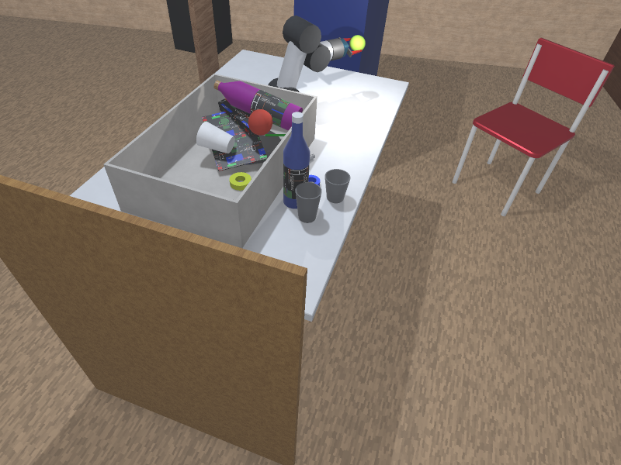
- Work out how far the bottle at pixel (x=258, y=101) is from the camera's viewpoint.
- Maybe 1.40 metres.
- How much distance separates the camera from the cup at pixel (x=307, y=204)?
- Around 1.19 metres.
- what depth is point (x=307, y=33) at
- Point (x=307, y=33) sits about 1.43 metres away.
